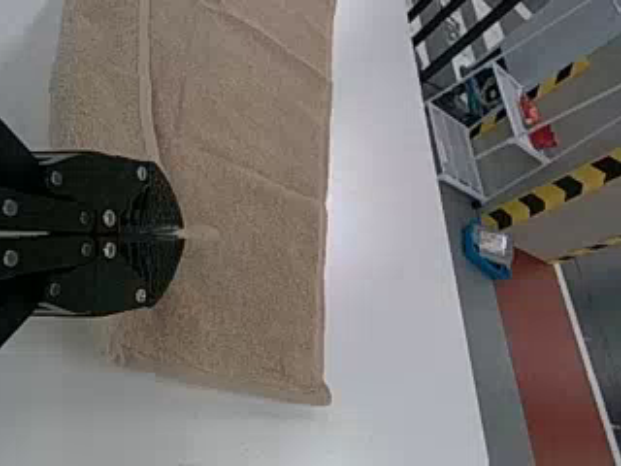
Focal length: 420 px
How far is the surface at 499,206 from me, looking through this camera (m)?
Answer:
Around 2.31 metres.
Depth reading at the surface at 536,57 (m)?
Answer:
Around 2.39 metres.
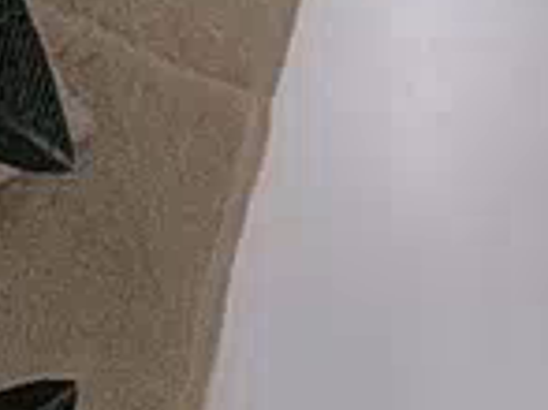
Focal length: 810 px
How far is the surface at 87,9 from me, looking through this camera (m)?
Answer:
Around 0.35 metres.
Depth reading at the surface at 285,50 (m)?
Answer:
Around 0.39 metres.
